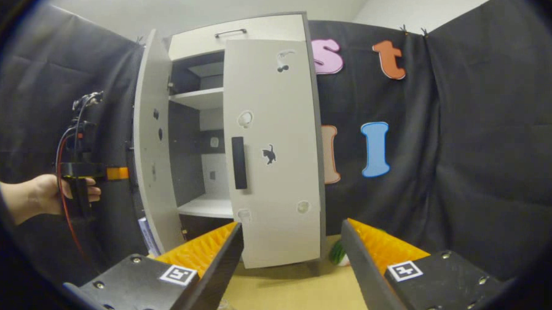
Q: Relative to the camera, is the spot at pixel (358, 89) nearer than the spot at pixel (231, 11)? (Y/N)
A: Y
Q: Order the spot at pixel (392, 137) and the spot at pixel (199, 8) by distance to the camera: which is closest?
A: The spot at pixel (392, 137), it seems.
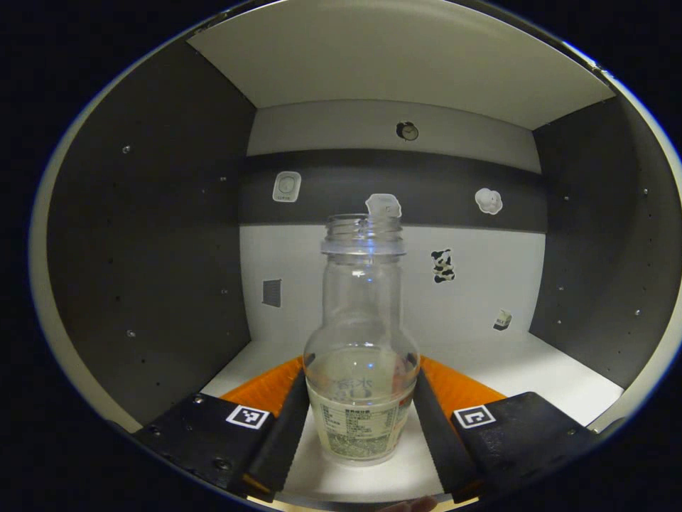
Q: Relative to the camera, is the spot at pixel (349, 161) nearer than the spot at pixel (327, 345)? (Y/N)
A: N
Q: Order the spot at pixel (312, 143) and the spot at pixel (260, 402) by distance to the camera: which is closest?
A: The spot at pixel (260, 402), it seems.
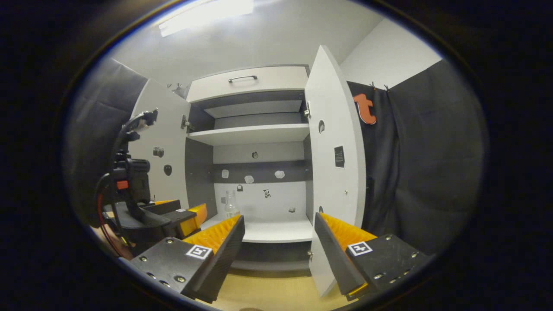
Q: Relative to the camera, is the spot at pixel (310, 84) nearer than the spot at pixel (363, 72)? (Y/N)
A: Y
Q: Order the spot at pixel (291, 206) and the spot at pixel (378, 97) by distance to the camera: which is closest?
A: The spot at pixel (291, 206), it seems.
